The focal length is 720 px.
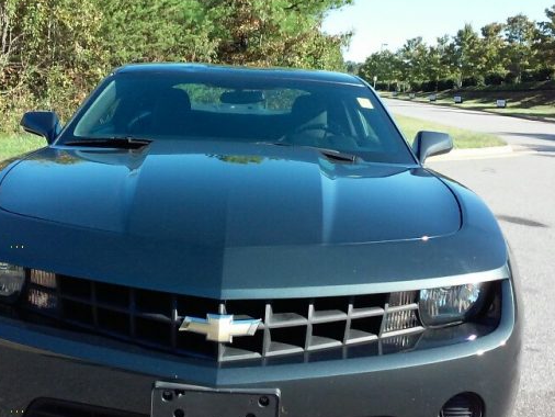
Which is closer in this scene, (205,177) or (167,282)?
(167,282)

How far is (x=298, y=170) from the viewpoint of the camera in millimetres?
2749

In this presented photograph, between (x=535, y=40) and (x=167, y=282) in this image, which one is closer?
(x=167, y=282)

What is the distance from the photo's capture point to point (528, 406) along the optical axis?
10.6ft

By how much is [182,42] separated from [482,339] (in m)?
18.8

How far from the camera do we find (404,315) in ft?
6.81

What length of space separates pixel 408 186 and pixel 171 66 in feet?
5.97

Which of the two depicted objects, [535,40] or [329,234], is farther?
[535,40]

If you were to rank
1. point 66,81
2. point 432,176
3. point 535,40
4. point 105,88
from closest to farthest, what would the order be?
point 432,176 → point 105,88 → point 66,81 → point 535,40

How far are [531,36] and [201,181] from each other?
7311cm

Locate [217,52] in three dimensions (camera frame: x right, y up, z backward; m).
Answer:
(-1.83, 4.78, -21.72)

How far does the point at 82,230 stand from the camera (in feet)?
6.80

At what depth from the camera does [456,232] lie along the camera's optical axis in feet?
7.62

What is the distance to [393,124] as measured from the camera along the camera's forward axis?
11.9 ft

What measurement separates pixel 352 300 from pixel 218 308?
0.38 metres

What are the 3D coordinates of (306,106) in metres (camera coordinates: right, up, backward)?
(0.15, 0.52, -3.68)

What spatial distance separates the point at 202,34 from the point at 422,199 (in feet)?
60.7

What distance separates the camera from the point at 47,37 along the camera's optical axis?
1534 cm

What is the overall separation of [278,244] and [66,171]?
100 centimetres

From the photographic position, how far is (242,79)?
12.6 ft

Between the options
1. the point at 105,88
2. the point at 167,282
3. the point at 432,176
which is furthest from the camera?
the point at 105,88

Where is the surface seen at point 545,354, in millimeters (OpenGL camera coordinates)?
(1399, -765, -3873)

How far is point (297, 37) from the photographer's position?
2114cm
